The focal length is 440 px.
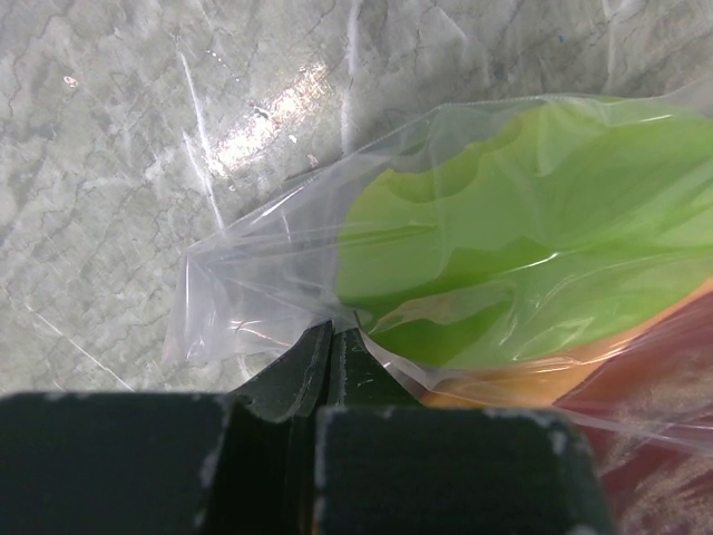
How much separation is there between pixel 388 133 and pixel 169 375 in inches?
4.83

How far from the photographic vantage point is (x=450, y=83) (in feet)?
0.407

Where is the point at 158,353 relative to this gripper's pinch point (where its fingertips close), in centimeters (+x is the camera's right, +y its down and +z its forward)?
(-6.9, 1.4, 1.6)

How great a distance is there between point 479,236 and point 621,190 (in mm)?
45

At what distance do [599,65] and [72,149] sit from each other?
0.521ft

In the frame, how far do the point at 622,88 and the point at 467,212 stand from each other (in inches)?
2.16

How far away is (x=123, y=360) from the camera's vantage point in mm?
168

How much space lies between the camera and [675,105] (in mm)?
124

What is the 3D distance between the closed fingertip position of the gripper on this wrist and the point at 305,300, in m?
0.014

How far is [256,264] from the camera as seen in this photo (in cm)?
14.8

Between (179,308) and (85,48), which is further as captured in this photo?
(179,308)

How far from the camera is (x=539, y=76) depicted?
0.402 ft

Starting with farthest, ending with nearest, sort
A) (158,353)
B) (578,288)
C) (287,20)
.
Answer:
(158,353)
(578,288)
(287,20)

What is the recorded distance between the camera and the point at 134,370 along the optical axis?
170 millimetres

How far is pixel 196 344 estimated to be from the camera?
16.3 cm

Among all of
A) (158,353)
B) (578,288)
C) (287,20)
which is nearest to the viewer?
(287,20)

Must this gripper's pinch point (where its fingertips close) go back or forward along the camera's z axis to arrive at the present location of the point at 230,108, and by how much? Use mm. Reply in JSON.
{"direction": "back", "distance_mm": 21}

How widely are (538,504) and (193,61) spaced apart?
0.441 ft

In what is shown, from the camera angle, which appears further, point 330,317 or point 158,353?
point 158,353

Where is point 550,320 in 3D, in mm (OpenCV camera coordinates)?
(67, 17, 149)

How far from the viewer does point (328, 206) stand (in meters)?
0.139

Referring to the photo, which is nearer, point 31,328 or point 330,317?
point 330,317

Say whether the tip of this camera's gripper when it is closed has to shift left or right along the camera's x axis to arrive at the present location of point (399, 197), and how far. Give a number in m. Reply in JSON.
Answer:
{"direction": "right", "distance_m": 0.020}

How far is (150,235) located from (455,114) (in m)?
0.105

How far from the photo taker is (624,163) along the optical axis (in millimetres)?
130

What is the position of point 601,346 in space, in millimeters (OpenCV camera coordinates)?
(87, 27, 153)

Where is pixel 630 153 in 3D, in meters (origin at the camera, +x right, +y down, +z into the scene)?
(0.082, -0.035, 0.129)
